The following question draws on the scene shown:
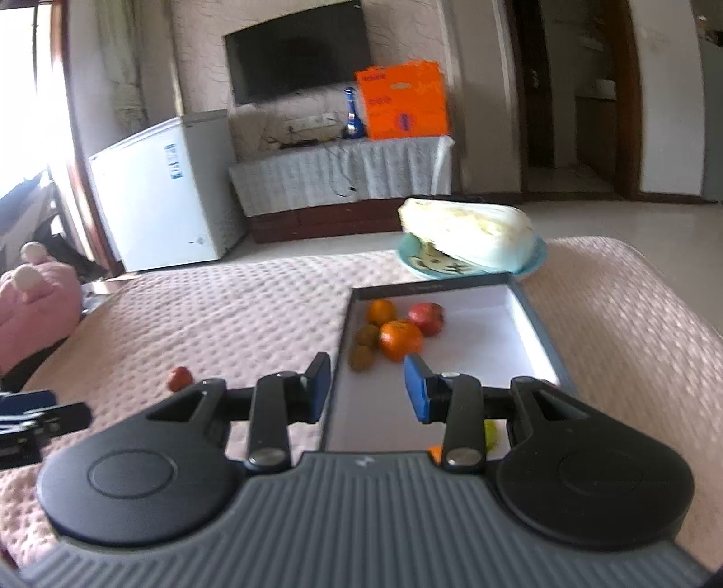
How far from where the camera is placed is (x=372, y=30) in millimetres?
1648

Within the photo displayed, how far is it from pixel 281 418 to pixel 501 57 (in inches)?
87.45

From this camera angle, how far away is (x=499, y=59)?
161.3 cm

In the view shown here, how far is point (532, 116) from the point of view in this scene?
269.6 cm

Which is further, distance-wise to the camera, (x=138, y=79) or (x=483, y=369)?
(x=138, y=79)

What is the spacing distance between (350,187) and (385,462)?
1730 mm

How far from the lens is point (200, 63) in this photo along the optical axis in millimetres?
1795

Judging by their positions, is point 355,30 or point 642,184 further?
point 642,184

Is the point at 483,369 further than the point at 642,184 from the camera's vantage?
No

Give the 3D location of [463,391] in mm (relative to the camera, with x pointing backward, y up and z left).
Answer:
(-85, -31, -26)

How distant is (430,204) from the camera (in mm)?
462

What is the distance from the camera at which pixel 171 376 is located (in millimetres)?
290

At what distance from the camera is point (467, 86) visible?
1.727 m

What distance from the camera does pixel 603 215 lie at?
1.789m

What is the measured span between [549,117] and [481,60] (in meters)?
1.542

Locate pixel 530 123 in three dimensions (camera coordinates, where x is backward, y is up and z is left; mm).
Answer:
(-2727, 1494, -1582)

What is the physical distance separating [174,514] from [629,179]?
2.840 meters
